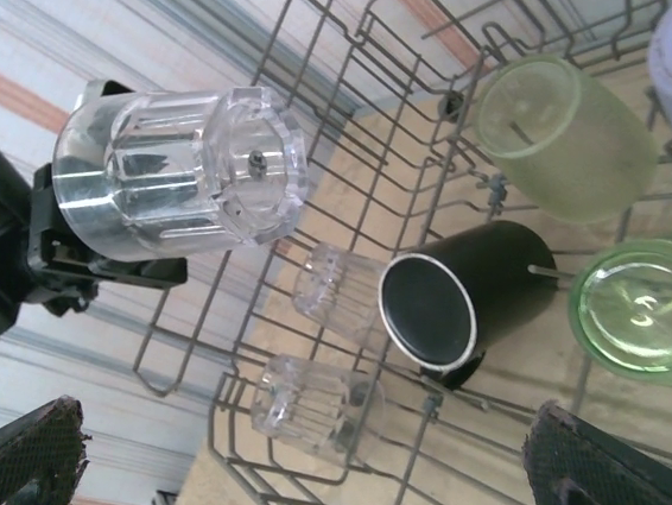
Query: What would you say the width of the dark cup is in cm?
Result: ~7.4cm
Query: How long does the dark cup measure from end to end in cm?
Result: ~12.1cm
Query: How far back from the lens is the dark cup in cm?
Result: ~28.0cm
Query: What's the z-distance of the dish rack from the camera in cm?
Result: ~38.0cm
